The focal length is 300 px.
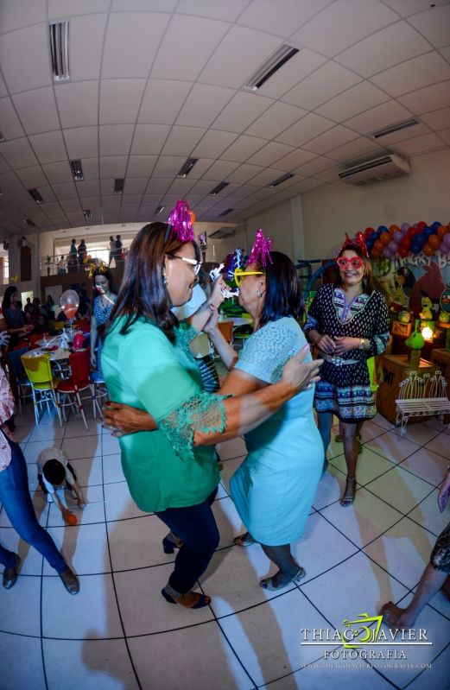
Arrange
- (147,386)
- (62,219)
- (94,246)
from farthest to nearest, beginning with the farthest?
(94,246)
(62,219)
(147,386)

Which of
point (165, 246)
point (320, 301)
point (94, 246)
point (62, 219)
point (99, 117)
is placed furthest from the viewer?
point (94, 246)

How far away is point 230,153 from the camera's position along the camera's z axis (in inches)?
205

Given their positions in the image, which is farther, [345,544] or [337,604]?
[345,544]

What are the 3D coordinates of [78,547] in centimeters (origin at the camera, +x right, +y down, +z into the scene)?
(-91, 125, 184)

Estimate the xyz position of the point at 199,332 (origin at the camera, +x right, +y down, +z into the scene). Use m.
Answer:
(-0.13, -0.06, 1.52)

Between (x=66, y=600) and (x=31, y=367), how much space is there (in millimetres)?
2716

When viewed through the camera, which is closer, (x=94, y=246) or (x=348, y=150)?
(x=348, y=150)

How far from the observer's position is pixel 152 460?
1022 millimetres

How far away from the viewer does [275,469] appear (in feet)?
3.92

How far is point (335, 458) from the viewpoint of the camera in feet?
8.69

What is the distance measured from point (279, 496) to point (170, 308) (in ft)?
2.87

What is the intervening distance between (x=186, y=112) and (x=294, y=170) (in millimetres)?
3096

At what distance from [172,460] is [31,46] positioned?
3974 mm

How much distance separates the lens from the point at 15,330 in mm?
4953

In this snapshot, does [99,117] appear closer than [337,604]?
No

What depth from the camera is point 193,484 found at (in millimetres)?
1056

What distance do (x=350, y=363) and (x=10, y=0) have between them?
3.78 m

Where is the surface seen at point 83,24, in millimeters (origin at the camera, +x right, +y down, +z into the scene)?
(-1227, -2776, 2576)

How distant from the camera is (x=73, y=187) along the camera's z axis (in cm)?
620

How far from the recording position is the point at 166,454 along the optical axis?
1.02 metres

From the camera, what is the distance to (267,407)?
78cm

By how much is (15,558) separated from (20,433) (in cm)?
214
